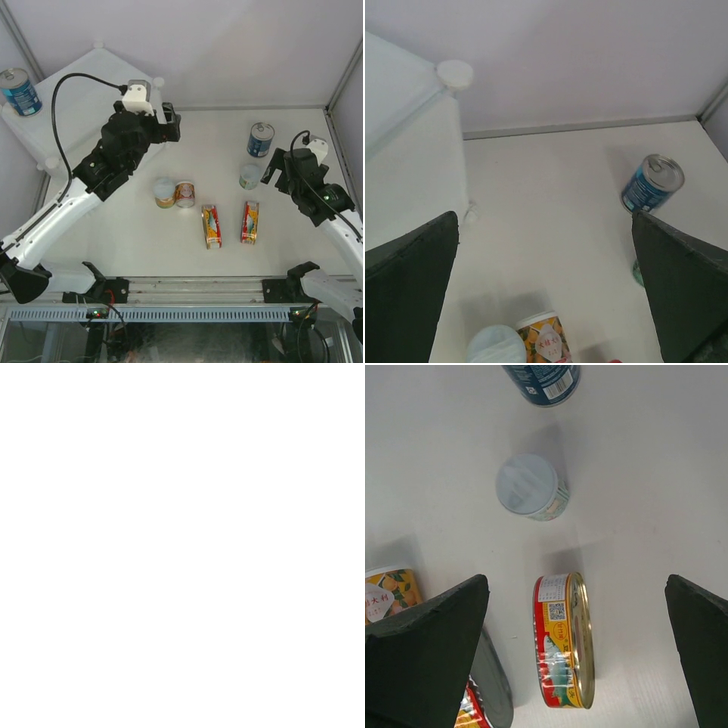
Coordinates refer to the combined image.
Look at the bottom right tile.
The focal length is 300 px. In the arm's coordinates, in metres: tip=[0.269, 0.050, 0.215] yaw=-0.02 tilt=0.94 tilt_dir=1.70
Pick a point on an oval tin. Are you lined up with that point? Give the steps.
Oval tin: pixel (562, 642)
Going straight down, the gripper lands at: (612, 566)
Offset right in the image ≈ -0.044 m
Offset up in the image ≈ -0.074 m
Image right, in the arm's axes = (cos(yaw), sin(yaw)) = (cos(-0.02), sin(-0.02)) = (1.000, -0.020)
Image up, in the arm's axes = (-sin(yaw), cos(yaw)) = (0.020, 1.000)
Move = offset right × image right + offset up × image up = -0.044 × (1.000, -0.020) + (-0.074) × (0.020, 1.000) = (-0.045, -0.073) m
Goal = tip + move = (0.269, 0.050) + (-0.045, -0.073) = (0.224, -0.023) m
Distance to move = √((-0.045)² + (-0.073)²) = 0.086 m
Lined up (within 0.02 m)? 0.086 ≥ 0.02, so no
